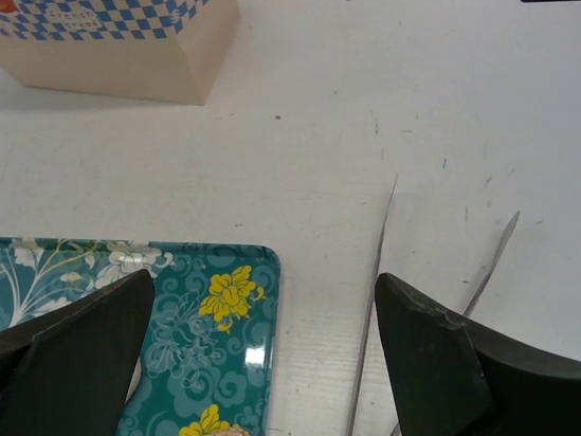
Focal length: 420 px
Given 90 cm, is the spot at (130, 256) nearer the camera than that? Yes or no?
yes
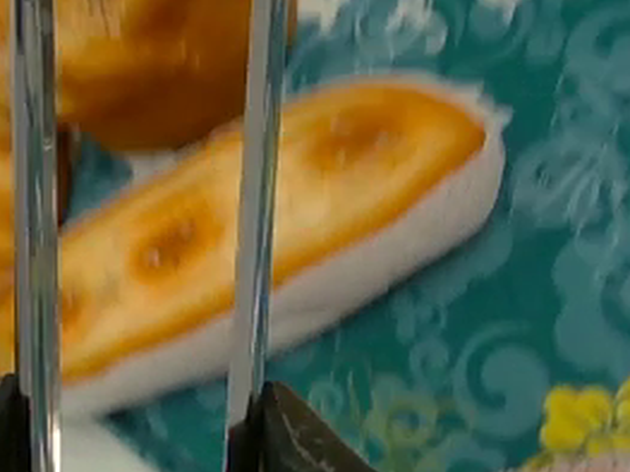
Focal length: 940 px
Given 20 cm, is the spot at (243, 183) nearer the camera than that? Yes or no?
no
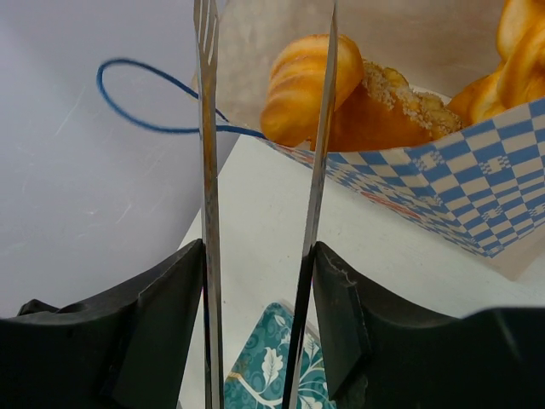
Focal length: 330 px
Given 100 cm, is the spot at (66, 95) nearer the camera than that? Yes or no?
yes
